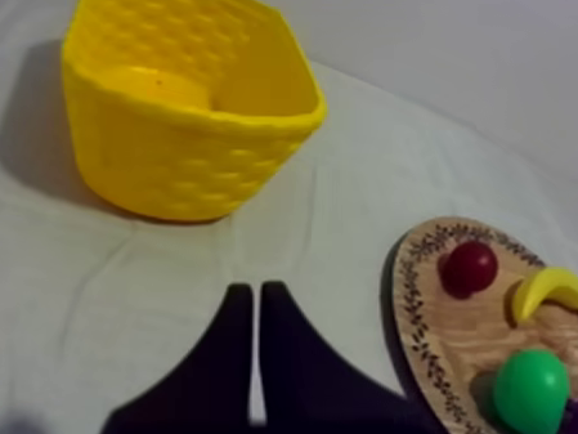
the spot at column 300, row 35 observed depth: 66.2 cm
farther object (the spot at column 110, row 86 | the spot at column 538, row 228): the spot at column 538, row 228
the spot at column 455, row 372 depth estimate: 38.6 cm
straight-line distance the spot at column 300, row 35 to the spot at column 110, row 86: 44.4 cm
